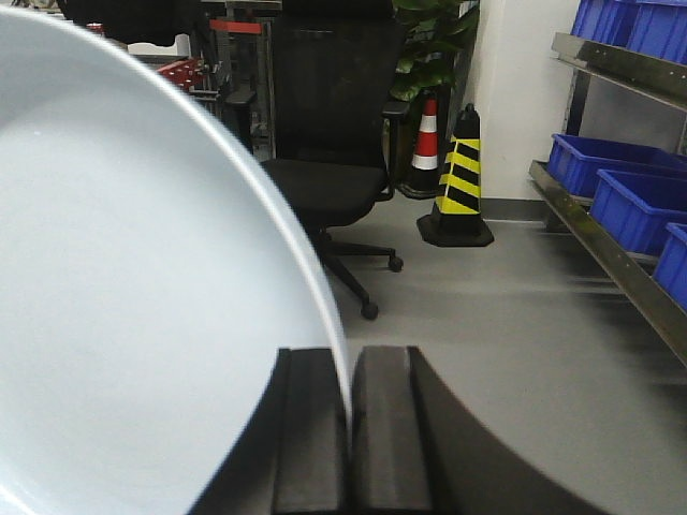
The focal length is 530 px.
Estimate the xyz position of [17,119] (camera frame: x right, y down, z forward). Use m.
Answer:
(-0.094, -0.035, 0.156)

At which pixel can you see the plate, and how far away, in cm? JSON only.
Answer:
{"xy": [141, 268], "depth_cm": 15.6}

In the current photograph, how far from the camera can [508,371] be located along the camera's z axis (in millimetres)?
1663

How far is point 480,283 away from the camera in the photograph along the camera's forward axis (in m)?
2.125

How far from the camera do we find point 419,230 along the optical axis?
2549 mm

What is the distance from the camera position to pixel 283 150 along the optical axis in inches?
82.28

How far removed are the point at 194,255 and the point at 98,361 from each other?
49mm

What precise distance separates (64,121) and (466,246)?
234.6cm

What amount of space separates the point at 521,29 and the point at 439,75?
1.572 ft

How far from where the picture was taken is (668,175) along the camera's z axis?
1979 millimetres

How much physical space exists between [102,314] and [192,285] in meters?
0.033

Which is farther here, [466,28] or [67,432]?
[466,28]

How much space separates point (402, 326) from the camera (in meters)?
1.870

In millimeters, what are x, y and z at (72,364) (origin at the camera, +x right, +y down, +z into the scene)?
(-83, 39, 166)

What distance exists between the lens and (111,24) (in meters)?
1.952

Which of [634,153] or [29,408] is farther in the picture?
[634,153]

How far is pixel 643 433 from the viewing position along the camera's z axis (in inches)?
57.24

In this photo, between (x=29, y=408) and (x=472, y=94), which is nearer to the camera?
(x=29, y=408)

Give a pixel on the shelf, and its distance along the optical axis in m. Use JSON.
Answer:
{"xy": [601, 244], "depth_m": 1.749}
